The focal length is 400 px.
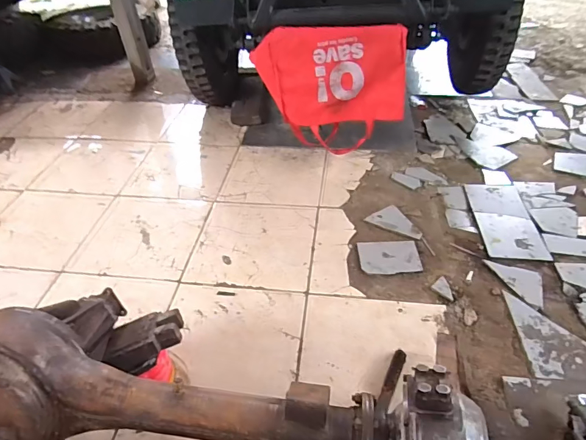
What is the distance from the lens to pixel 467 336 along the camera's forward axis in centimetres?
105.3

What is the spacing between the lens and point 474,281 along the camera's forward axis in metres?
1.18

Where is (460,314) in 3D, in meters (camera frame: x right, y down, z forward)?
(0.462, 0.261, 1.102)

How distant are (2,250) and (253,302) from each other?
86.3cm

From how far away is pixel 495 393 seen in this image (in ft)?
3.02

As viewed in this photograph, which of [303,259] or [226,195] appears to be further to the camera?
[226,195]

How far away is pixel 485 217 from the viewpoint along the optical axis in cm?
135.6

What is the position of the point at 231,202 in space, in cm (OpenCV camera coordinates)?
(-22.8, -6.4, 147.9)

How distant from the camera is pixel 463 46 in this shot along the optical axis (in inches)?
63.25

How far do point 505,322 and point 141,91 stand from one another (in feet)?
6.25

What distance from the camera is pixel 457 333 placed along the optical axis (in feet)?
3.49

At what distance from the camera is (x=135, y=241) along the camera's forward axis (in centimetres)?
134.4

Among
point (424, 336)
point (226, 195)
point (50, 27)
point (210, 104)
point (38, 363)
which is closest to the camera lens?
point (38, 363)

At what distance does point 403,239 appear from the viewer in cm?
129.7

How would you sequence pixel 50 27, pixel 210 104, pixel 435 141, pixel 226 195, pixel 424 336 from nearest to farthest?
pixel 424 336 → pixel 226 195 → pixel 435 141 → pixel 210 104 → pixel 50 27

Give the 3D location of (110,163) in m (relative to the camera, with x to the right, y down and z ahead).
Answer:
(-0.745, -0.230, 1.636)

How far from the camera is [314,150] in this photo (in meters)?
1.64

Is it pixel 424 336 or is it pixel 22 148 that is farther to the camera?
pixel 22 148

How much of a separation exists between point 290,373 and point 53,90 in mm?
1899

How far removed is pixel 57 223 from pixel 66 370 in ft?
3.01

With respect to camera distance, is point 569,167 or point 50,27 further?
point 50,27

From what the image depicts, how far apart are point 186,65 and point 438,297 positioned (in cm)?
129.7

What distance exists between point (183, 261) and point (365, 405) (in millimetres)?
835
